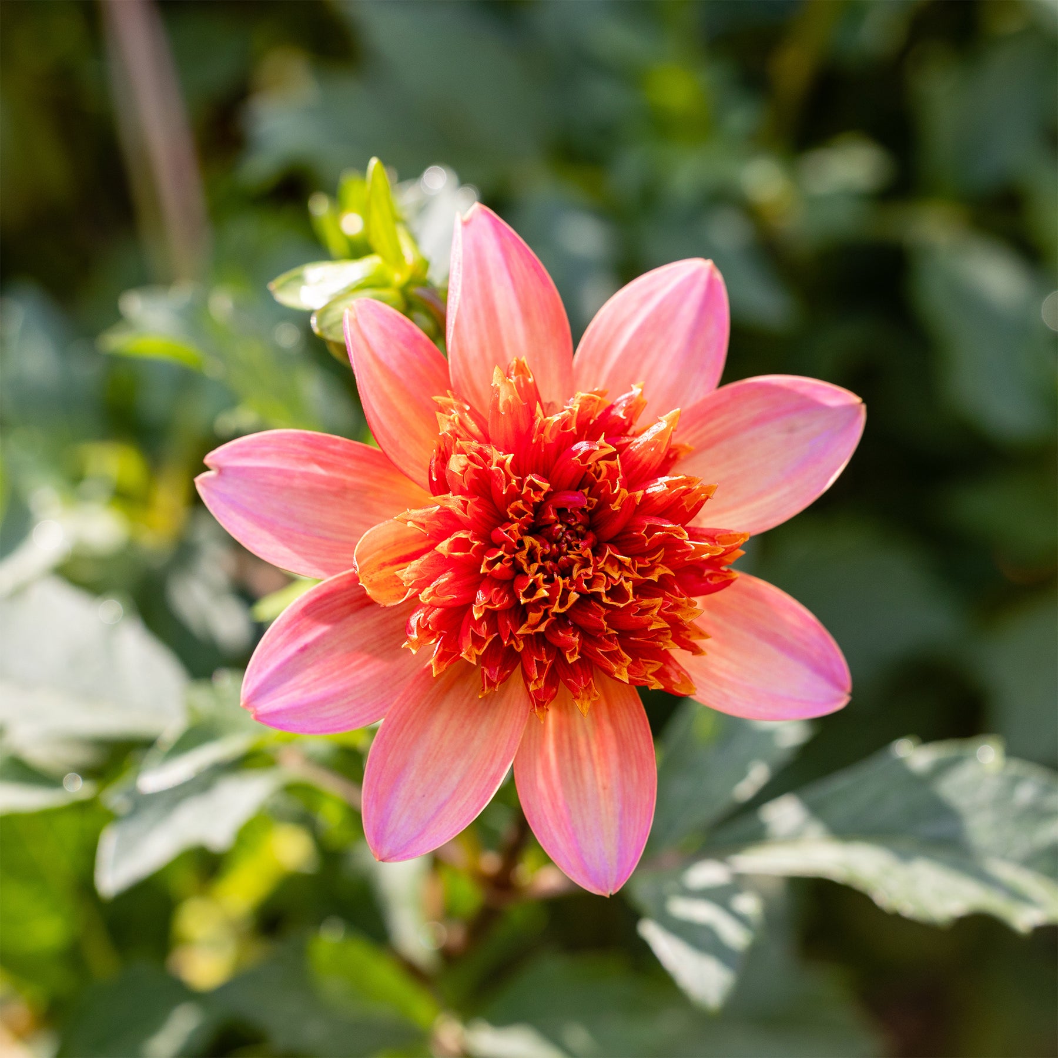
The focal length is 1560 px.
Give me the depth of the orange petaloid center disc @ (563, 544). Somewhere near 21 cm.
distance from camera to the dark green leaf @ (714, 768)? Around 25 cm.
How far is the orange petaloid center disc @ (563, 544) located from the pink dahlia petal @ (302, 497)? approx 3 cm
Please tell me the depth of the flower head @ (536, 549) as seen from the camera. Looks like 20 cm.
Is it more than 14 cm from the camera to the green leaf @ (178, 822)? yes
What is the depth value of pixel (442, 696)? Estimated at 21 cm.
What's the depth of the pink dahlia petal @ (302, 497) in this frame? Maybe 20 cm.
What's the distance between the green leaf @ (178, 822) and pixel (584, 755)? ~7 cm
